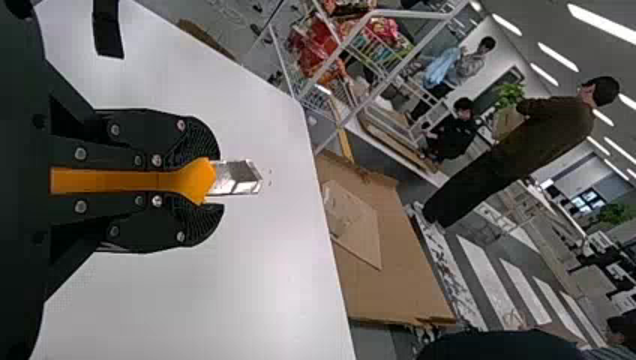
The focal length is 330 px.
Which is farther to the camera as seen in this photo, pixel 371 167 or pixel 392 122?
pixel 392 122

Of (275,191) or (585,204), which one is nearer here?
(275,191)

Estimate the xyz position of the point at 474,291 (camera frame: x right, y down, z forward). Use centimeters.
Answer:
(133.8, 100.0, 286.0)

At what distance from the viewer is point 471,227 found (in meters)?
4.059

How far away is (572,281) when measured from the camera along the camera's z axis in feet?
17.579

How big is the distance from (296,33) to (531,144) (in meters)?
2.036

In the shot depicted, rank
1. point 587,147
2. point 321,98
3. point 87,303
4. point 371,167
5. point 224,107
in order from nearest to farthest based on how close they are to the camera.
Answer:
point 87,303
point 224,107
point 321,98
point 371,167
point 587,147

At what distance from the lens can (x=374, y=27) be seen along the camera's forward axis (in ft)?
3.868

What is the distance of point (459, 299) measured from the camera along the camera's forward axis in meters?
2.586

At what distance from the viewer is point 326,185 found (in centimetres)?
222.7

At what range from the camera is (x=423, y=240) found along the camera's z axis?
2.852 meters

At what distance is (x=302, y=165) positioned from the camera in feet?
2.579

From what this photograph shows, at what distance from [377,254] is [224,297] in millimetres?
1782

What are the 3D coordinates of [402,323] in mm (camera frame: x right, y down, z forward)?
(452, 821, 1841)

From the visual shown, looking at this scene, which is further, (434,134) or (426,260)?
(434,134)

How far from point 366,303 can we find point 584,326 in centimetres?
460.7

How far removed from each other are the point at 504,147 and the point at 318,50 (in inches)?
72.50

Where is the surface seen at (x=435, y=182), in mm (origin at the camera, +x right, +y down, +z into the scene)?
(1449, 46, 4191)

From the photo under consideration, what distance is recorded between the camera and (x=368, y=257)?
2.032 m

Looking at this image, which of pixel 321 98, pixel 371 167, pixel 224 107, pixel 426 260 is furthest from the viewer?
pixel 371 167

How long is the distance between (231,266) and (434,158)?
14.655ft

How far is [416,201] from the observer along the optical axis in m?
3.374

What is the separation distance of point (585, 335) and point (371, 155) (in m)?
3.853
